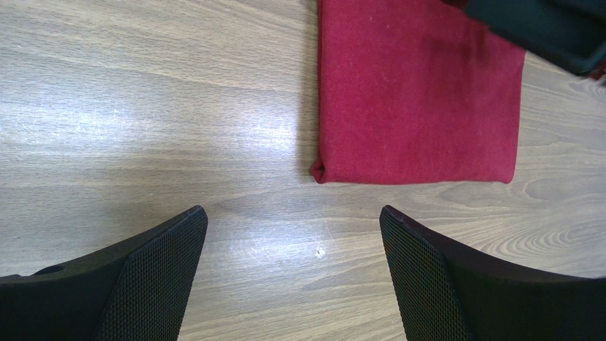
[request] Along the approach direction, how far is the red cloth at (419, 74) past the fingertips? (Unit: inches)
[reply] 6.2 inches
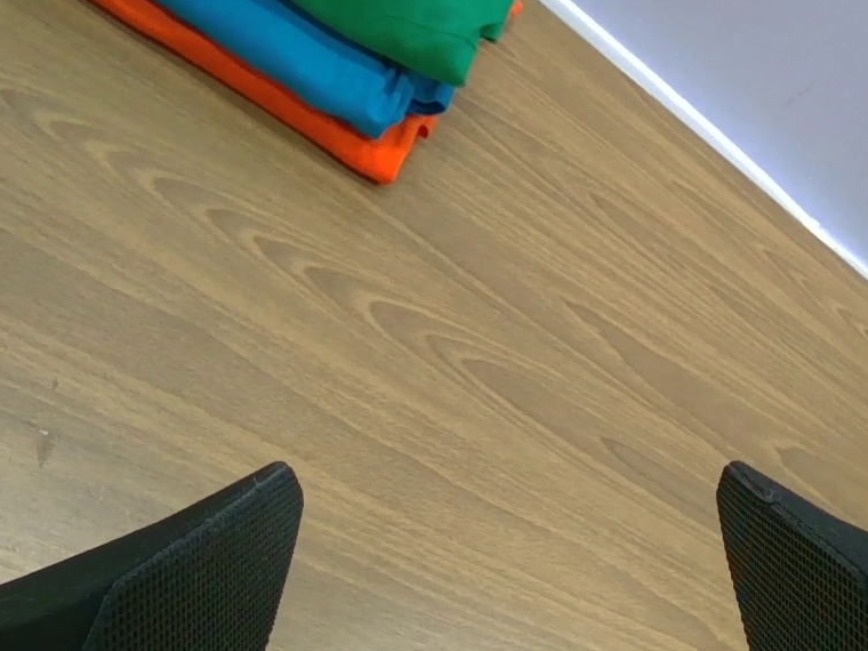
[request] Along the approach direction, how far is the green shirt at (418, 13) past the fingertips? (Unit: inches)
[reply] 10.5 inches
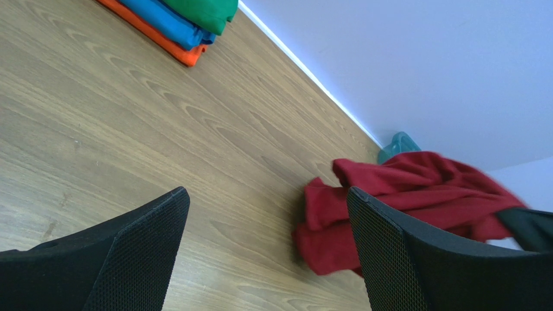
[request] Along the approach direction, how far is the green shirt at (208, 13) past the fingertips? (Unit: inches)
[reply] 12.7 inches
